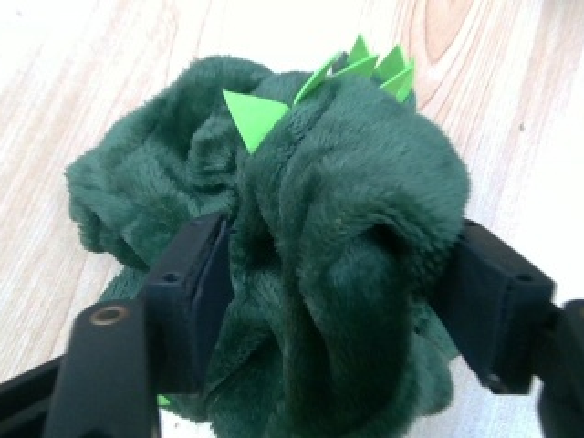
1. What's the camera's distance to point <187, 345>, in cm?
About 7.2 cm from the camera.
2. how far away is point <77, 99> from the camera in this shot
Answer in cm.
19.7 cm or so.
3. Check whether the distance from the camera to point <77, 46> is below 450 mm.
Yes.
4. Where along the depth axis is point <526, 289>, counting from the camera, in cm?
Close to 6.9 cm.
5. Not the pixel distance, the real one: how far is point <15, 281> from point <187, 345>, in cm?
It comes to 15.8 cm.
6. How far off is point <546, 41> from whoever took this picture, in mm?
206 mm.
